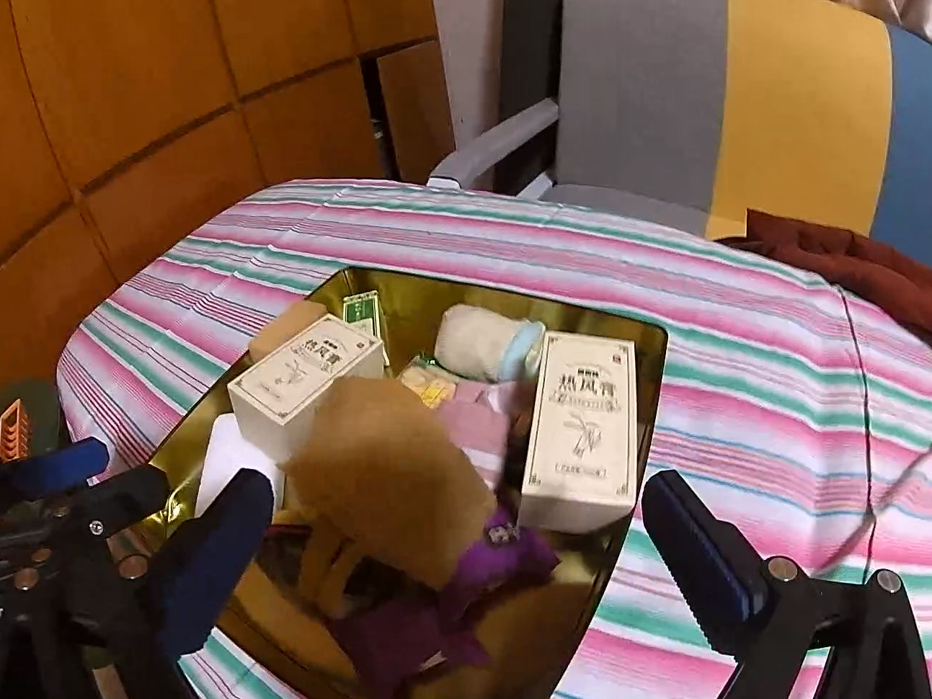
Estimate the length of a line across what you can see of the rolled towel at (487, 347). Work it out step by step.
True size: about 5.0 cm
Opposite edges: (481, 382), (495, 312)
Size in pixels = sqrt((495 - 481)^2 + (382 - 312)^2) = 71 px
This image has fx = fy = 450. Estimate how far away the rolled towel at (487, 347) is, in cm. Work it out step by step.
Depth = focal length * true size / size in pixels = 450 * 5.0 / 71 = 31.7 cm
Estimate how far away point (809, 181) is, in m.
0.640
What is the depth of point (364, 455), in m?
0.195
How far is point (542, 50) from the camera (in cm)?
91.4
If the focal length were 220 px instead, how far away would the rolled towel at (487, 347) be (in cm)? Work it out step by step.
Depth = focal length * true size / size in pixels = 220 * 5.0 / 71 = 15.5 cm
